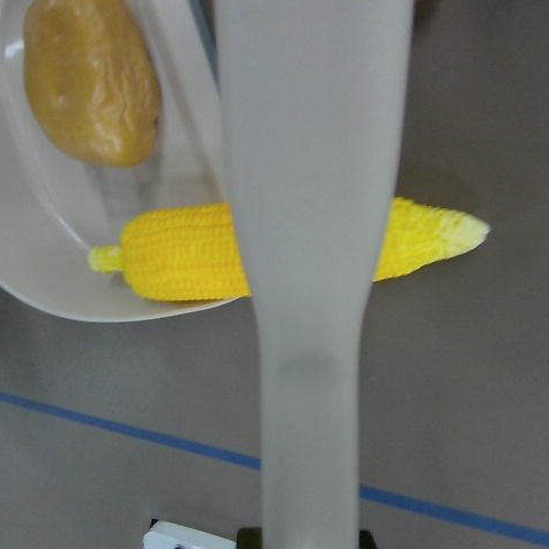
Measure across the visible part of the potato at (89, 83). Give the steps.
Physical span ≈ 7.3 cm
Edge pixels: (24, 83), (158, 83)
Span in the image = 158 - 24 = 134 px
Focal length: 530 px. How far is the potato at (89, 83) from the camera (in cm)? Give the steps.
Distance = focal length * physical span / span in the image = 530 * 7.3 / 134 = 28.9 cm
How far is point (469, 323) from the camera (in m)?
0.27
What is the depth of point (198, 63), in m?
0.29
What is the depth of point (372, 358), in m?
0.30
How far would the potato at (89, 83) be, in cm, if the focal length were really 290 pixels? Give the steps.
Distance = focal length * physical span / span in the image = 290 * 7.3 / 134 = 15.8 cm
